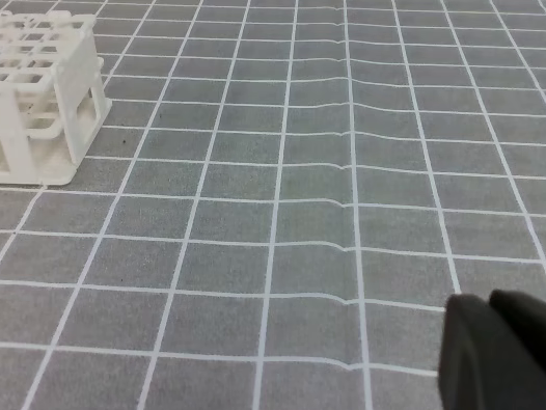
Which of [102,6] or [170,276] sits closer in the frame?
[170,276]

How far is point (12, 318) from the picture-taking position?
298mm

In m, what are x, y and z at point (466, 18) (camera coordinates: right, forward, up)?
(0.179, 0.599, 0.173)

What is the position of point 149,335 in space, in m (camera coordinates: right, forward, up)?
(-0.057, 0.291, -0.061)

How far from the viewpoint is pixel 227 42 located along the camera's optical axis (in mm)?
552

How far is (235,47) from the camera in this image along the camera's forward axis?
544 millimetres

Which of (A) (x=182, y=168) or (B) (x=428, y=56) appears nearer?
(A) (x=182, y=168)

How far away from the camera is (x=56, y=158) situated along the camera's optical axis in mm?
379

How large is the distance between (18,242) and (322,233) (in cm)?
16.6

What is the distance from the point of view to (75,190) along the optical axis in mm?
378

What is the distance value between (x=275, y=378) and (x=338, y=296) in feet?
0.191

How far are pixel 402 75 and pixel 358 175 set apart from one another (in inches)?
5.75

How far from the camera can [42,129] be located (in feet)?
1.173

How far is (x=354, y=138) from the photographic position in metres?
0.429

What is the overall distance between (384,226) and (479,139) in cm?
11.9

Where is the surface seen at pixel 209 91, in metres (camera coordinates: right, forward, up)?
(-0.049, 0.479, 0.086)

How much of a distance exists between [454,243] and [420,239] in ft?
0.057

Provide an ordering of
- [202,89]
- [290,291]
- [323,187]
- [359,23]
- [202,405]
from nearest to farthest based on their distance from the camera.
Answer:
[202,405] → [290,291] → [323,187] → [202,89] → [359,23]

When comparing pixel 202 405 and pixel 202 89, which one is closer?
pixel 202 405

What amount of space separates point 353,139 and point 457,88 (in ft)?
0.368

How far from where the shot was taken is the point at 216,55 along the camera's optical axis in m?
0.531

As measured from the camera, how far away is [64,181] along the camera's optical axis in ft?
1.243

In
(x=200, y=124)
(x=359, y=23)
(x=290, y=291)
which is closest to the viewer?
(x=290, y=291)
